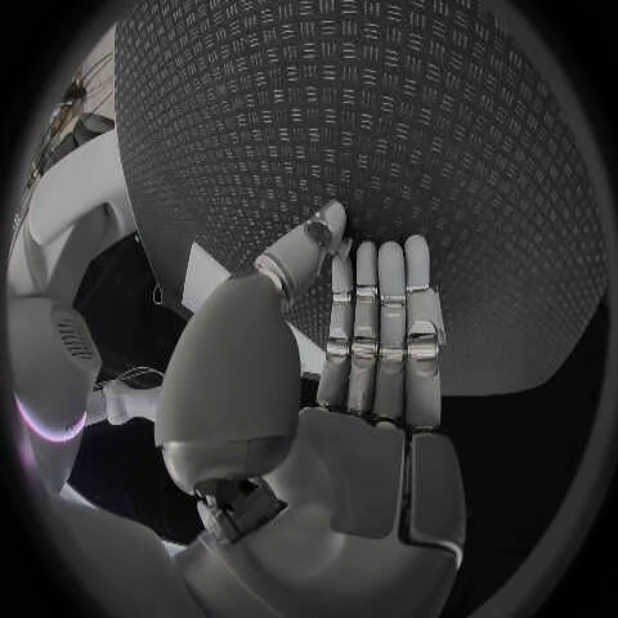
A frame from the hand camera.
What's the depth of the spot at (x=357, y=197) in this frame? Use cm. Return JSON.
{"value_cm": 9.2}

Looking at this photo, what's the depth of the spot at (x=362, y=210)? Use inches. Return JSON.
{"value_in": 3.8}

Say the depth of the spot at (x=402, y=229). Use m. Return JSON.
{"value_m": 0.096}

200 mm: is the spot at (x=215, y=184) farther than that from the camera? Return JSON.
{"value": false}

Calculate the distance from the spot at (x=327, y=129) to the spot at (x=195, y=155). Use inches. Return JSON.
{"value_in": 4.0}

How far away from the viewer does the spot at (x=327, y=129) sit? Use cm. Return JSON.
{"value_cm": 6.9}

